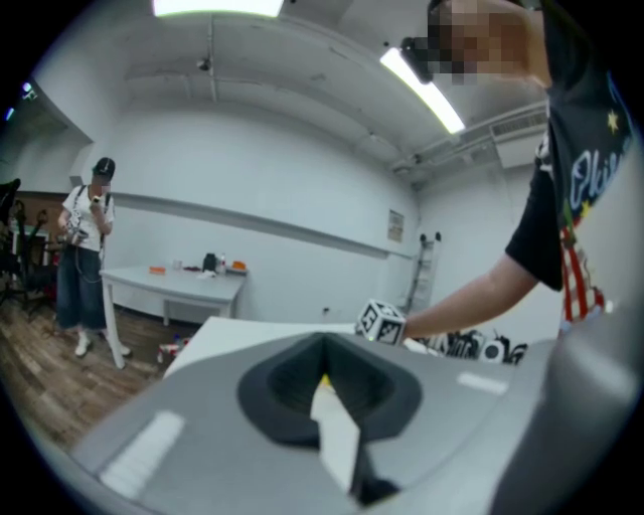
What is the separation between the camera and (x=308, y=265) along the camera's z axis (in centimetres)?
208.1

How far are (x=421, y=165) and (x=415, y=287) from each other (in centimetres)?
240.2

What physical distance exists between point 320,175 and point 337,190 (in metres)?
0.336

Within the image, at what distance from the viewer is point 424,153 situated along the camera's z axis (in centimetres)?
220.5

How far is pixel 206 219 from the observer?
4.989ft

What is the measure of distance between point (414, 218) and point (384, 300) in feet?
6.131

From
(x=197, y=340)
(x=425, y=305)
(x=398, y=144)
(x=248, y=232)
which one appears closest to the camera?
(x=197, y=340)

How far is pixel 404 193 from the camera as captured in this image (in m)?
2.837

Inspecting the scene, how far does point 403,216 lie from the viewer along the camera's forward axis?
282.0cm

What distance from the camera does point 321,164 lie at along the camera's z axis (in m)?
2.030

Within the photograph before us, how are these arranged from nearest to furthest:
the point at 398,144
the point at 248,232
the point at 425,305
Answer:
the point at 248,232 → the point at 398,144 → the point at 425,305

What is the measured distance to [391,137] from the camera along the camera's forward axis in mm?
2028

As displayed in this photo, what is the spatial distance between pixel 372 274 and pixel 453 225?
5.930ft

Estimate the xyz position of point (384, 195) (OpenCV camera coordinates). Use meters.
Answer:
(1.137, -1.135, 2.589)

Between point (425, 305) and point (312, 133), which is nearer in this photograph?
point (312, 133)

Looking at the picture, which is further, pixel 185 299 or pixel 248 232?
pixel 248 232

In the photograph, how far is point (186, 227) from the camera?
4.666 ft

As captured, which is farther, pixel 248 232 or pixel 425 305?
pixel 425 305

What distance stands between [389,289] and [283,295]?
1.982m

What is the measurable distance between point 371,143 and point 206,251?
2.956m

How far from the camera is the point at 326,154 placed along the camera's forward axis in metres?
2.057

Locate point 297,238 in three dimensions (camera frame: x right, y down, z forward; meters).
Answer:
(-0.350, -0.240, 2.004)

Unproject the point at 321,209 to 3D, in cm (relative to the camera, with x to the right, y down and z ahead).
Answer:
(-2.7, -66.0, 206.8)
